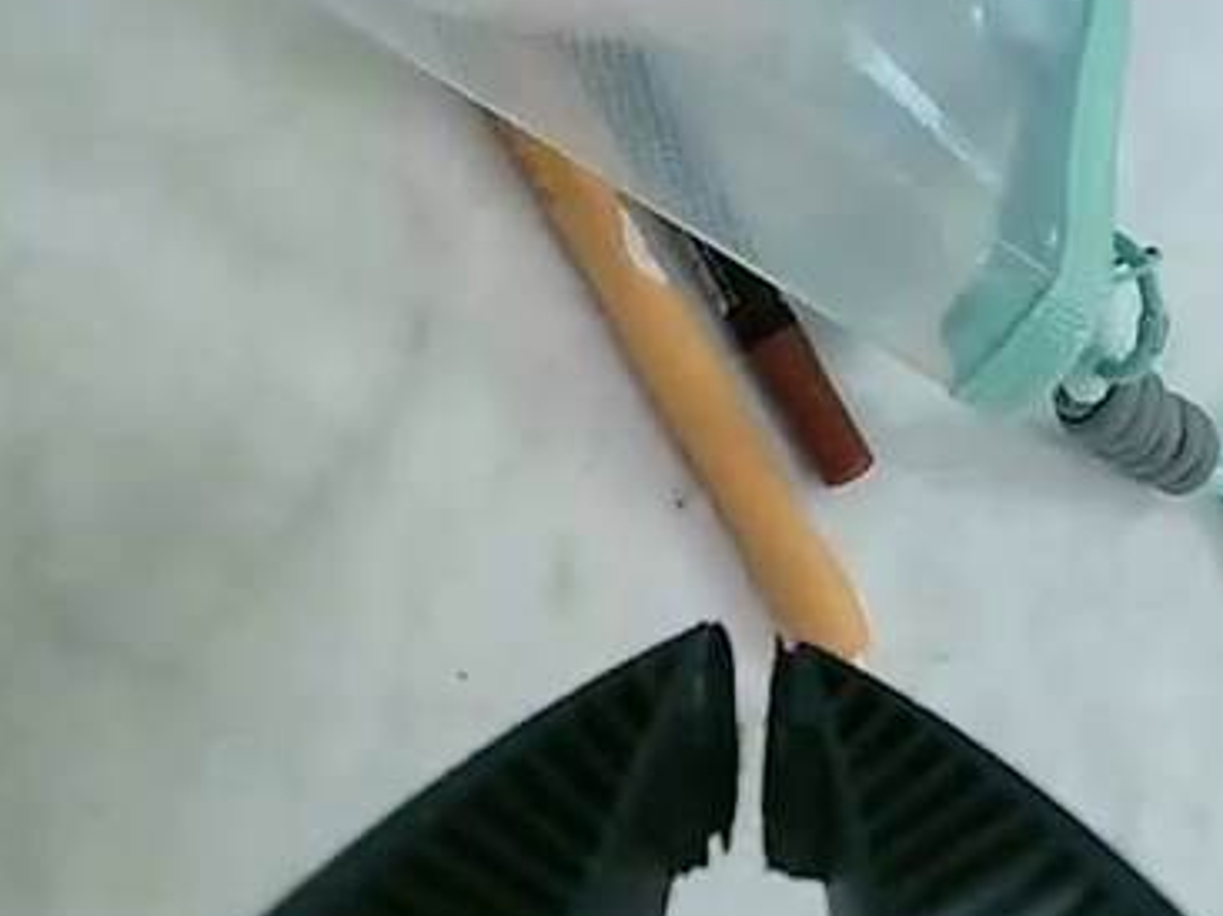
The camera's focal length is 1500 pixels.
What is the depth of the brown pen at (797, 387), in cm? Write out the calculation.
Real size: about 4.1 cm
Endpoints: (727, 259), (850, 482)
Size in the image = sqrt((850 - 727)^2 + (482 - 259)^2) = 255 px
Distance = focal length * real size / size in the image = 1500 * 4.1 / 255 = 24.1 cm
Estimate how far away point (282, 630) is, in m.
0.198
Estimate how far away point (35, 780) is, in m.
0.179
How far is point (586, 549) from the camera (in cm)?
22.2
